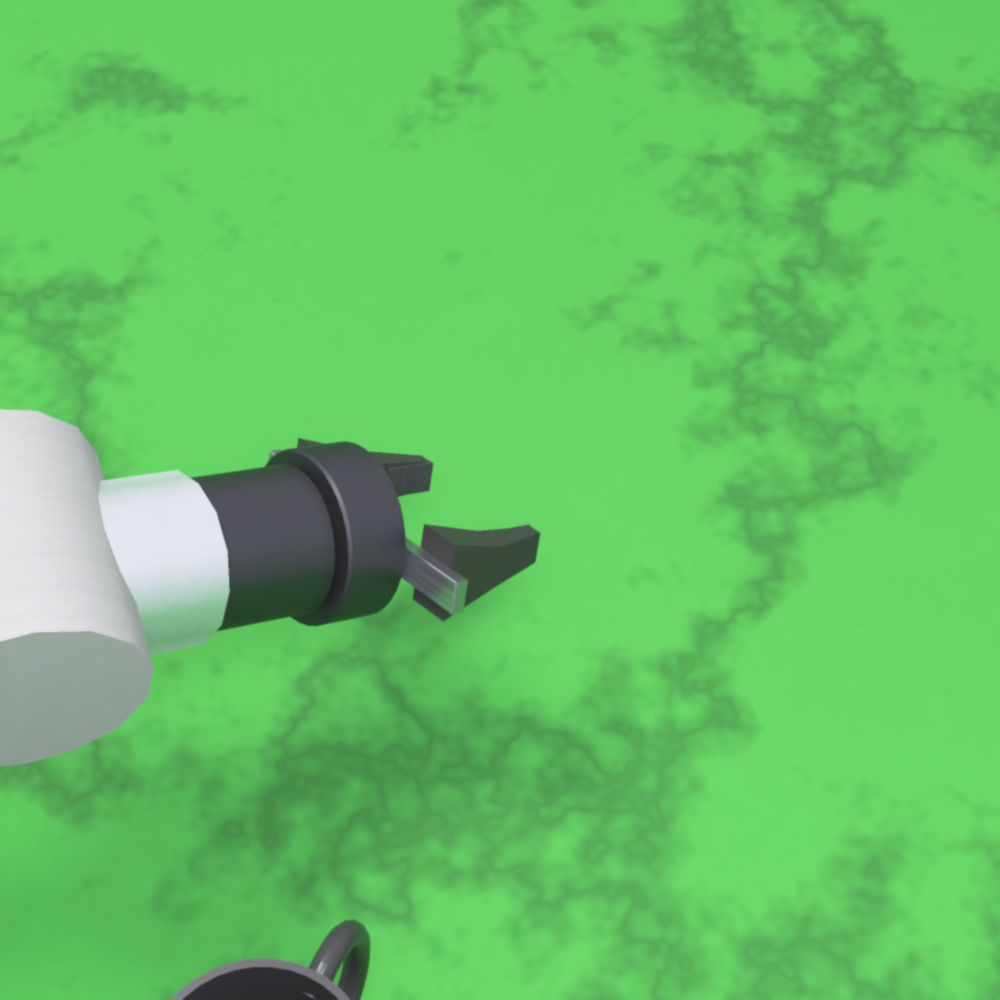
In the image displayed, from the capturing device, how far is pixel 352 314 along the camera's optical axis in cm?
100.7

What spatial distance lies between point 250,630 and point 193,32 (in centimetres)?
37.6

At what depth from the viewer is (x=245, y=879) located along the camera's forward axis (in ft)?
2.767

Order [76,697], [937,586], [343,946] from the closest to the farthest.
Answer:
[76,697]
[343,946]
[937,586]

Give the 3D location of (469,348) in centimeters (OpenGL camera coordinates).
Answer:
(-1.5, 7.3, -99.7)

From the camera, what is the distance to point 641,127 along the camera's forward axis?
42.53 inches

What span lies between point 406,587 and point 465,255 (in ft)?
0.642

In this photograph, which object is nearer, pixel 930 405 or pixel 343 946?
pixel 343 946

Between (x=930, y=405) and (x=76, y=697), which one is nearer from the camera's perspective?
(x=76, y=697)

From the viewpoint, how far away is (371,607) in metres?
0.773

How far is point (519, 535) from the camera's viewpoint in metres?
0.790

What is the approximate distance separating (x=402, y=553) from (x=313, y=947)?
0.579 feet

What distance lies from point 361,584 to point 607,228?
34.6cm

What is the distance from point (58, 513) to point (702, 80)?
0.543 m

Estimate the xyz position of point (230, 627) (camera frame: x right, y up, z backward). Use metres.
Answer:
(-0.098, -0.046, -0.746)

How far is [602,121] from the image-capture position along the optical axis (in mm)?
1082

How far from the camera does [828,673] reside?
2.959 ft

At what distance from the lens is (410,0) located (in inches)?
44.47

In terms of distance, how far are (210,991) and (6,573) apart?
6.59 inches

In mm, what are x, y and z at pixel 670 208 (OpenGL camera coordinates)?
(87, 149, -1050)

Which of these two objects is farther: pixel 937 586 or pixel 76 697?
pixel 937 586

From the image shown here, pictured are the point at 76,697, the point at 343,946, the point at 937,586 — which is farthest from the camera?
the point at 937,586

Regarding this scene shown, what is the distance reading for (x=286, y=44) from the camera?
1109 mm
